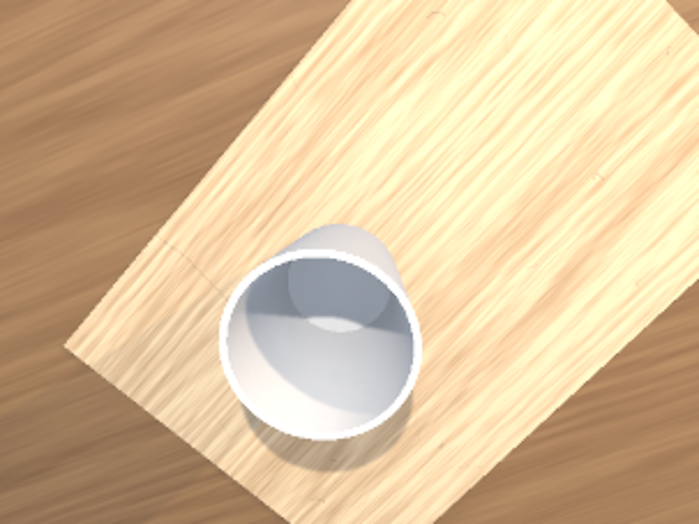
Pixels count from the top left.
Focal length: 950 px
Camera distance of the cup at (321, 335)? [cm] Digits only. 45.3
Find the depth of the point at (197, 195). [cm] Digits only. 45.1
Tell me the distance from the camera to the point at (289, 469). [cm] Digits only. 48.6
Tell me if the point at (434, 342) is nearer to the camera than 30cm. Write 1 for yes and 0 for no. 0
